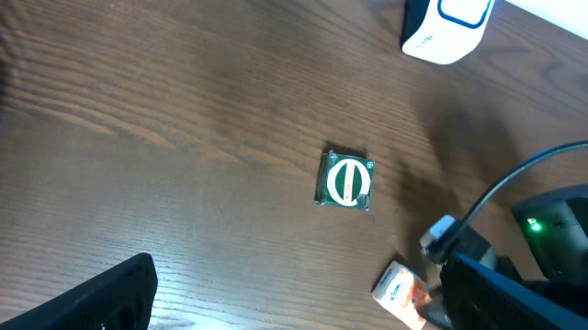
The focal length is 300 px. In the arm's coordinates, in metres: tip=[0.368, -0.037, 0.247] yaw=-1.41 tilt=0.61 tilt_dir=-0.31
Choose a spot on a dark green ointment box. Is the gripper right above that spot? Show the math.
Dark green ointment box: at (345, 170)
Spot straight below the gripper: (225, 212)
Gap right in the image ~ 0.138 m
Gap up in the image ~ 0.050 m
Image right, in the arm's axes = (cos(yaw), sin(yaw)) = (cos(-1.41), sin(-1.41)) = (0.160, -0.987)
Image up, in the arm's axes = (-sin(yaw), cos(yaw)) = (0.987, 0.160)
Move = gap right * image right + gap up * image up = 0.138 * (0.160, -0.987) + 0.050 * (0.987, 0.160) = (0.071, -0.128) m
Goal = tip + move = (0.368, -0.037) + (0.071, -0.128) = (0.439, -0.165) m
Distance to move = sqrt(0.071**2 + (-0.128)**2) = 0.146 m
Lined up (within 0.02 m)? 0.146 >= 0.02, so no
